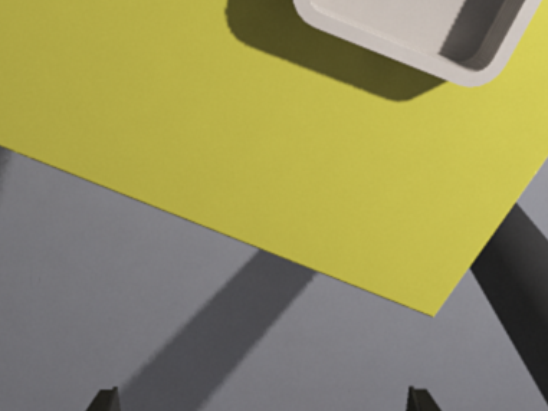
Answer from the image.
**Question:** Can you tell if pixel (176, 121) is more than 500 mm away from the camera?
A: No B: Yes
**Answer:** A: No

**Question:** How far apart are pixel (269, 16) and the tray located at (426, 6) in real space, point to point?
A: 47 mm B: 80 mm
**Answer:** B: 80 mm

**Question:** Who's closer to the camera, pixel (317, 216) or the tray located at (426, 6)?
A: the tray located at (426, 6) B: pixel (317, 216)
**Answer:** A: the tray located at (426, 6)

